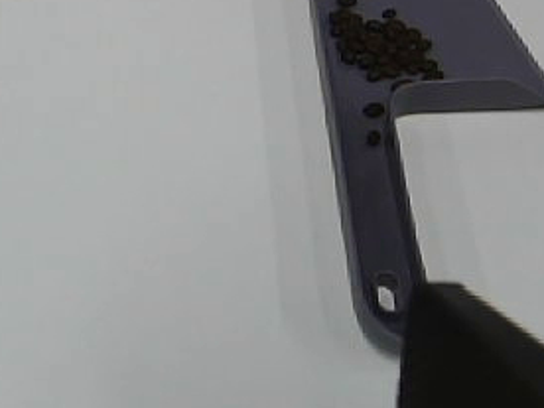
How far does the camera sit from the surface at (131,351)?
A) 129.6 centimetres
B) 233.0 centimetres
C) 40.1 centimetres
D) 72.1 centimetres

C

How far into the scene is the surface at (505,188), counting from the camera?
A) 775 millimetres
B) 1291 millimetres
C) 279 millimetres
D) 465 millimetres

D

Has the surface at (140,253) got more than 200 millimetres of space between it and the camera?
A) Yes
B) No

A

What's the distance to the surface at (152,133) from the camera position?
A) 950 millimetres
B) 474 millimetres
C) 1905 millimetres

B

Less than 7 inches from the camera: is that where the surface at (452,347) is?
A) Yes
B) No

A

